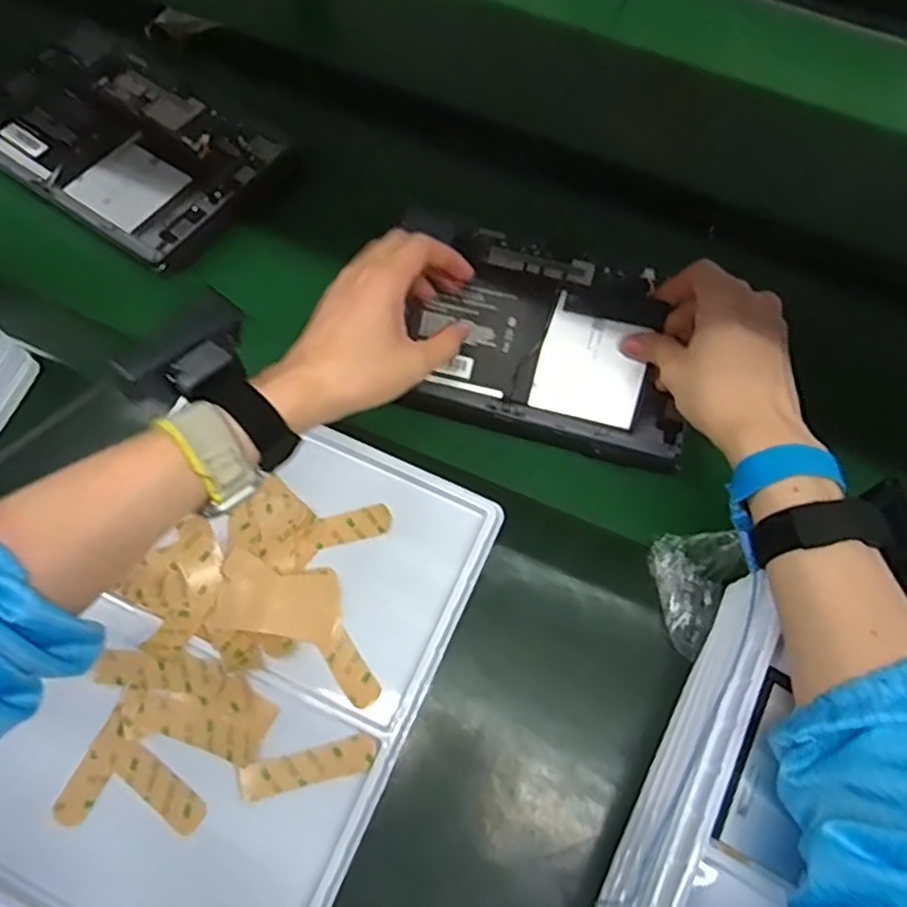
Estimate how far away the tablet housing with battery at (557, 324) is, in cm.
49.7
